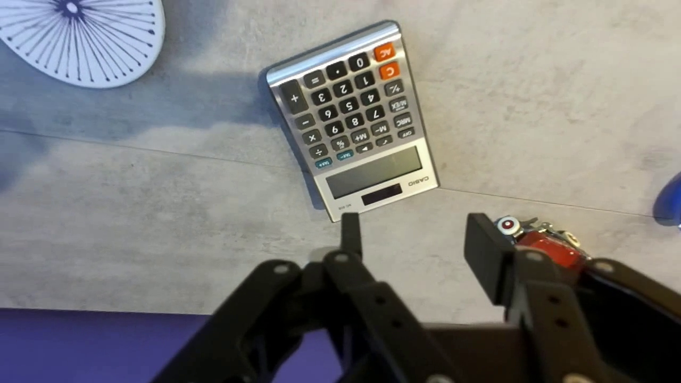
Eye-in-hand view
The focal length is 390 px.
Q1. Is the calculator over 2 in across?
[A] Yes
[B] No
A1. [A]

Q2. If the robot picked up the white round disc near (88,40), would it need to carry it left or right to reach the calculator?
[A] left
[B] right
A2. [B]

